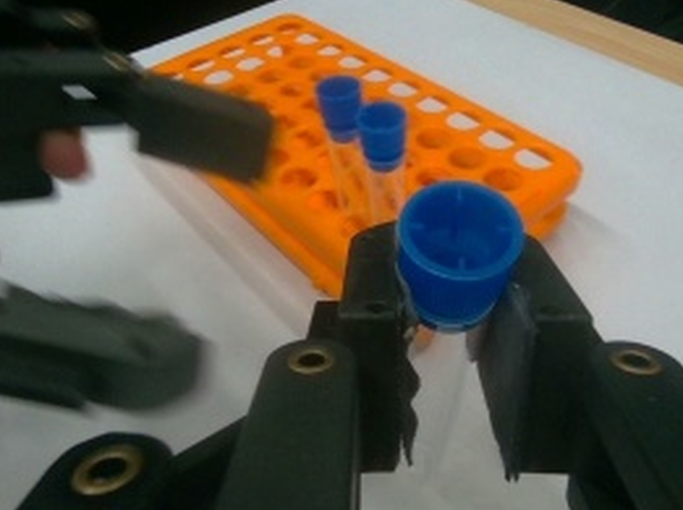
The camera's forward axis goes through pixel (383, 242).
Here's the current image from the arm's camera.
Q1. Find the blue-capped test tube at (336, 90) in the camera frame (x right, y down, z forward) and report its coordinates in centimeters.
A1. -1.6, -5.2, 19.2

